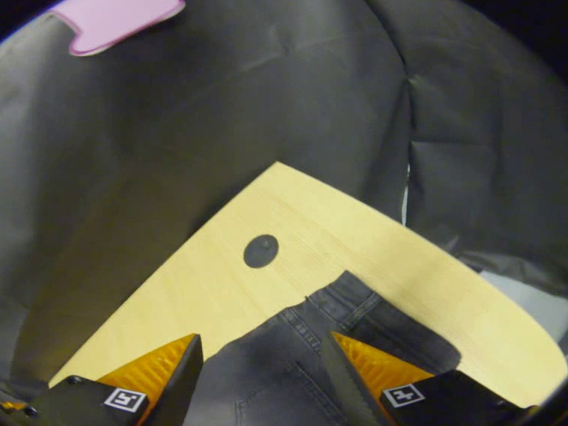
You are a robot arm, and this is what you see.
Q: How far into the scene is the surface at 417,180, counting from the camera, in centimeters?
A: It's about 67.6 centimeters away.
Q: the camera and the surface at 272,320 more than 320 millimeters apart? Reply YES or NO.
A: NO
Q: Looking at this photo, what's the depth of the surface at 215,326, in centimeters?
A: 26.4 centimeters, roughly.
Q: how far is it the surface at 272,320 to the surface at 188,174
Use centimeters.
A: Around 26.2 centimeters.
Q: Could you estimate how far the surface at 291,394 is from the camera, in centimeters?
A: 16.4 centimeters or so.
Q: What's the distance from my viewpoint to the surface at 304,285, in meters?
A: About 0.259 meters from the camera.
